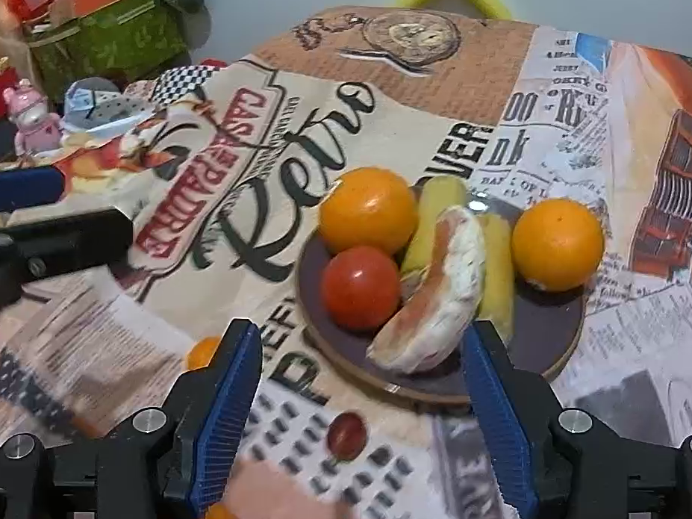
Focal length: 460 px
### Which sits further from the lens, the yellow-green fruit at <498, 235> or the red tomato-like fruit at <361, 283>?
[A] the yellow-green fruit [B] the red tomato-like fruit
[A] the yellow-green fruit

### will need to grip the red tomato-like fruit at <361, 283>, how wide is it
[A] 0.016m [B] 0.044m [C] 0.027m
[B] 0.044m

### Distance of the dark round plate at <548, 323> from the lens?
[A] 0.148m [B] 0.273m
[B] 0.273m

